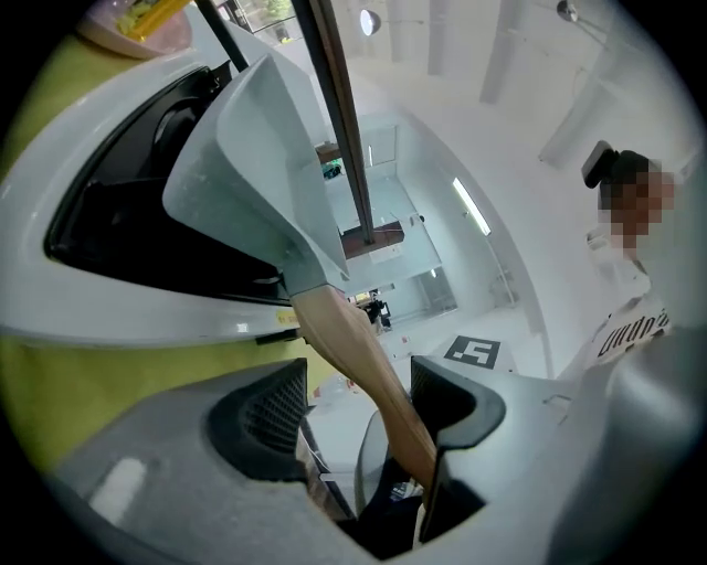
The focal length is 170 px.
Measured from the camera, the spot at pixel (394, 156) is eleven feet away.
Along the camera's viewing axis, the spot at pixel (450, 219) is eleven feet out.
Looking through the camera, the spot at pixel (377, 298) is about twenty-one feet away.
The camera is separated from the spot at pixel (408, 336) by seven feet.
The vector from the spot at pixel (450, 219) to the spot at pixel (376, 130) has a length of eight feet.
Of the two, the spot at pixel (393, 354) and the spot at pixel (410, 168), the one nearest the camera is the spot at pixel (393, 354).
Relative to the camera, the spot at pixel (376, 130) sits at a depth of nine feet.
